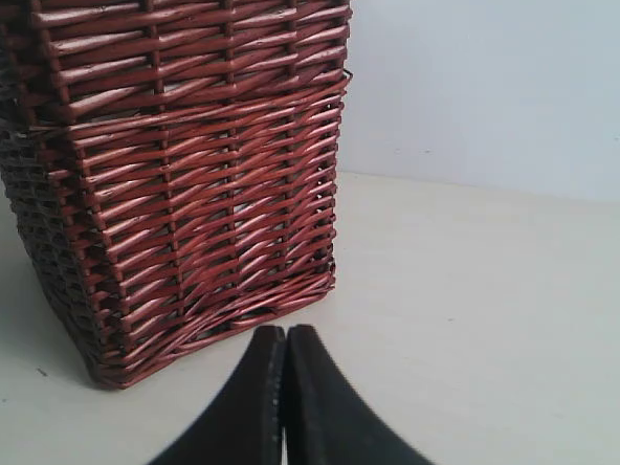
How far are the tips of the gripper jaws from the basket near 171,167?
approx. 0.216 metres
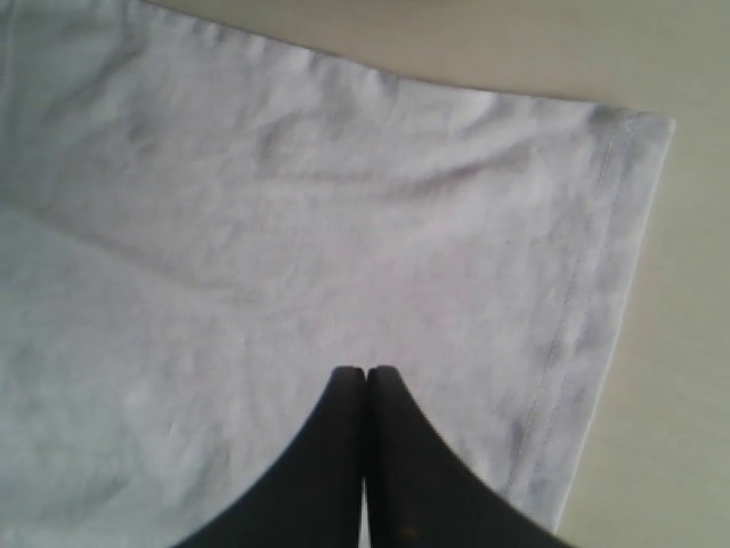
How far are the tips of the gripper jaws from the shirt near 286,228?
approx. 0.121 metres
